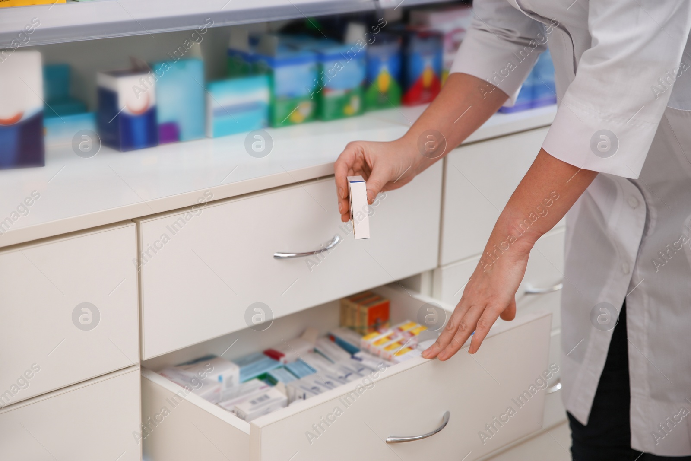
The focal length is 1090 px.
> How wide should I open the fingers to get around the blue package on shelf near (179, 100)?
Maybe 7 cm.
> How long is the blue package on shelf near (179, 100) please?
I'd say 12 cm.
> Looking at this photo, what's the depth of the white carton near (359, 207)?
Its depth is about 147 cm.
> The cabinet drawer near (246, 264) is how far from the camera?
Roughly 153 cm.
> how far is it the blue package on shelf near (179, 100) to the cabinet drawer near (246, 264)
roughly 31 cm
